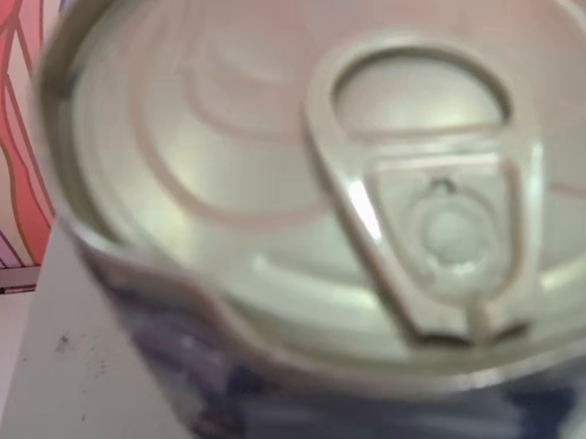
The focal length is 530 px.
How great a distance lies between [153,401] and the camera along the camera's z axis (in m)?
0.149

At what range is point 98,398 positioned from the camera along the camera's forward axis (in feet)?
0.497

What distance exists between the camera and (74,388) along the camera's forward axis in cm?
15.4

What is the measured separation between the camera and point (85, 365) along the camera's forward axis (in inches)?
6.19

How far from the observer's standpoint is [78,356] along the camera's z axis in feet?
0.521

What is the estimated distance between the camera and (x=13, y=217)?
0.578m

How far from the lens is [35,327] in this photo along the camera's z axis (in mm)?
165
